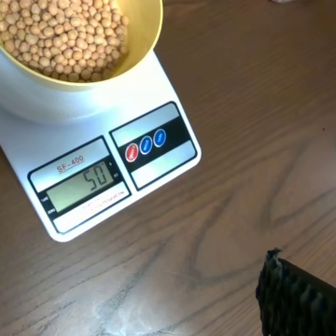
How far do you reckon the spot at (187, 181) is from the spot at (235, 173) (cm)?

5.4

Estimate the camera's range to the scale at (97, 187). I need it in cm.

23.8

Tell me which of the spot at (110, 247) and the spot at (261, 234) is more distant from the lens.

spot at (261, 234)

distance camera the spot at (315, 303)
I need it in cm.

8.0

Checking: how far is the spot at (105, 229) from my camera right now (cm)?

25.4

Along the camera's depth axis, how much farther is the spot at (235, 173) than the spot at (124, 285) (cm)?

6.0

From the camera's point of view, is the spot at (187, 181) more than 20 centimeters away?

Yes

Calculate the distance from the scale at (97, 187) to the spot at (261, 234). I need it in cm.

17.6

